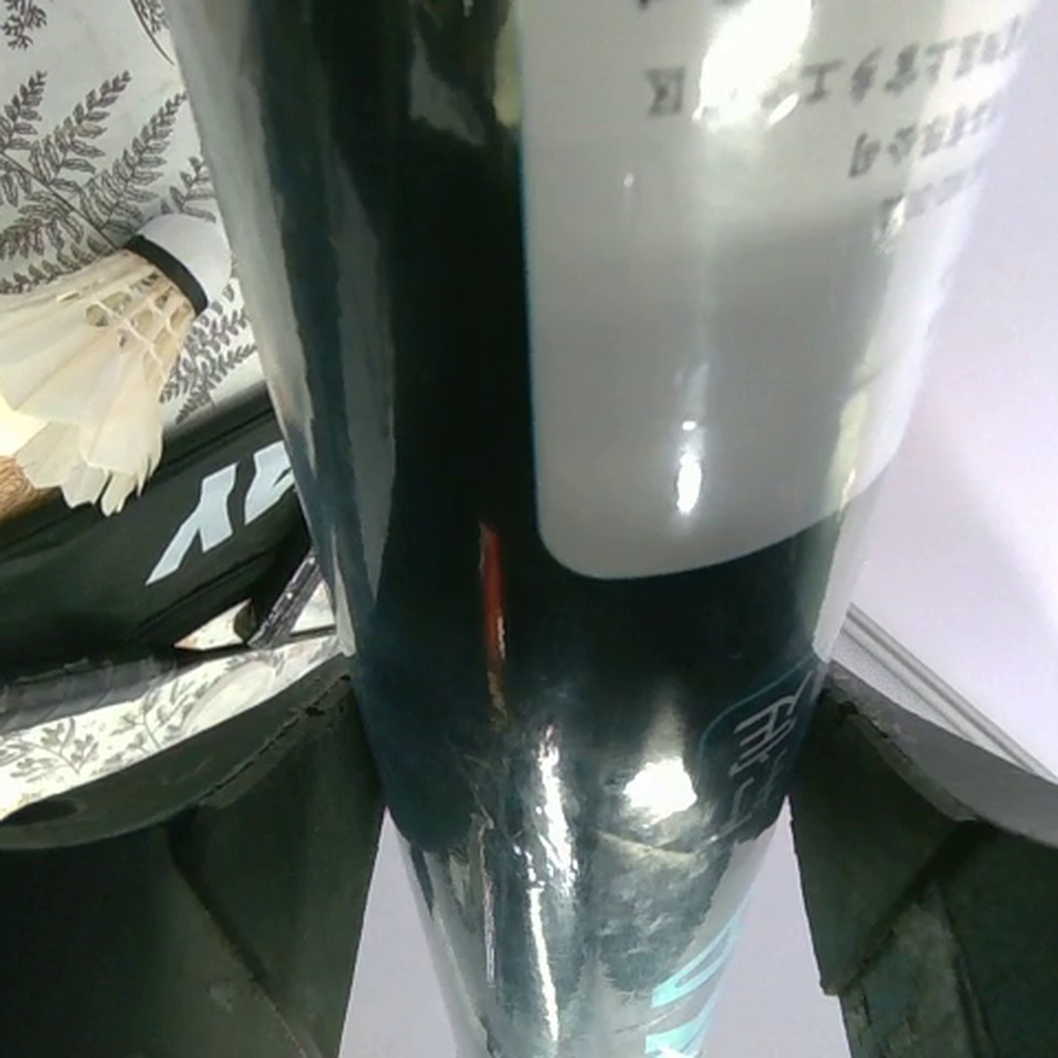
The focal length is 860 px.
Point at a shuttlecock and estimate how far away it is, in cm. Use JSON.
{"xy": [80, 351], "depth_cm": 20.7}
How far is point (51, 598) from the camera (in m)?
0.308
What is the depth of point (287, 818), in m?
0.090
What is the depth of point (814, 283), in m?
0.061
